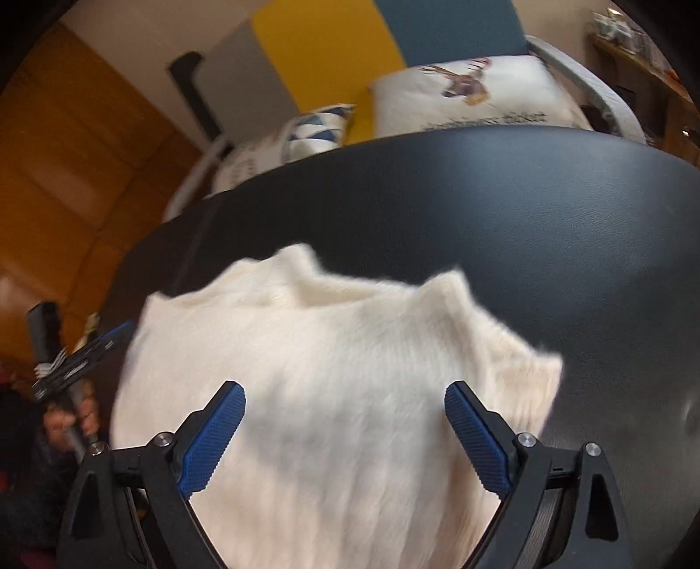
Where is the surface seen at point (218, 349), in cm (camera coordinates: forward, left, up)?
(20.1, 10.0, -3.5)

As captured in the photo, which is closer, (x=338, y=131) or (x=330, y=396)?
(x=330, y=396)

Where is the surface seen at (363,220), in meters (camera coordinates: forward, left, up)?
(0.241, -0.017, 0.078)

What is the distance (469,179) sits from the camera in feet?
0.677

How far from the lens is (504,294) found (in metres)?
0.156

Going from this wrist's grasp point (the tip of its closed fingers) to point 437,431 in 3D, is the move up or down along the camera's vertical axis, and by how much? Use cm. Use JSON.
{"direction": "down", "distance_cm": 2.4}

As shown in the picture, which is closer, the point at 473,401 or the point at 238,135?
the point at 473,401

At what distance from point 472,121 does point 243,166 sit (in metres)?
0.625

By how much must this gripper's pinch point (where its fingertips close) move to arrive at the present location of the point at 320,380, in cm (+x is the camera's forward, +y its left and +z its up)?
(2.4, 1.5, -0.6)

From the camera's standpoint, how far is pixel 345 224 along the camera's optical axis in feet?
0.819

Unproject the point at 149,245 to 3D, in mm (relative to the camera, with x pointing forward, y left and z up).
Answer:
(593, 531, 166)

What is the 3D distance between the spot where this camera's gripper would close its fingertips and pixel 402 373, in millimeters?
31

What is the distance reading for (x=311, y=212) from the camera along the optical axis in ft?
0.926

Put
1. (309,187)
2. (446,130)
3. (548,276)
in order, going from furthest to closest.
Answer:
(309,187), (446,130), (548,276)

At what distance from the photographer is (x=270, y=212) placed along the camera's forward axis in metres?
0.323

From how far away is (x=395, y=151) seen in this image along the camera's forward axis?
0.268 meters

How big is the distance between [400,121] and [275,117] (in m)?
0.515

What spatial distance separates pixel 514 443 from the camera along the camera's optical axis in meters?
0.065

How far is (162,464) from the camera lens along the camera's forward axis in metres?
0.054

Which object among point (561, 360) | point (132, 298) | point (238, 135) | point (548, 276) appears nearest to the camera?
point (561, 360)

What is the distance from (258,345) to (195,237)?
0.343 meters

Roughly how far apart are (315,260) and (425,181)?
12.8 centimetres

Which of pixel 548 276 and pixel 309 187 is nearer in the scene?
pixel 548 276

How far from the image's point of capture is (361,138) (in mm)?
652

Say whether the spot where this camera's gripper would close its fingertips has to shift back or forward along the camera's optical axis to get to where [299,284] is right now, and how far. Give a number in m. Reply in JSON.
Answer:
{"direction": "forward", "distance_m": 0.084}

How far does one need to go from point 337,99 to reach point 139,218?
99.7 cm

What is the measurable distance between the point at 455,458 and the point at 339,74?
899 mm
